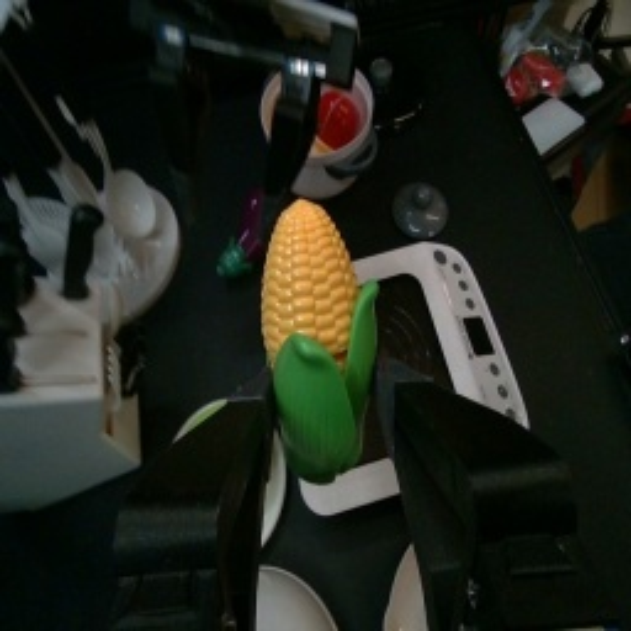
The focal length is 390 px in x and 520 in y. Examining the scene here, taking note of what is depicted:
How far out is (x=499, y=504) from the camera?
0.235 ft

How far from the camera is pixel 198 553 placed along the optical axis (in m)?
0.070

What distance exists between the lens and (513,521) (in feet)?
0.235

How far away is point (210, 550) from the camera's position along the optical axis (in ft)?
0.228

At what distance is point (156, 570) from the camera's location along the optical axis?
0.069m

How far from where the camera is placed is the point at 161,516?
7.1cm

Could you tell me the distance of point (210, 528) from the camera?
7.0 centimetres
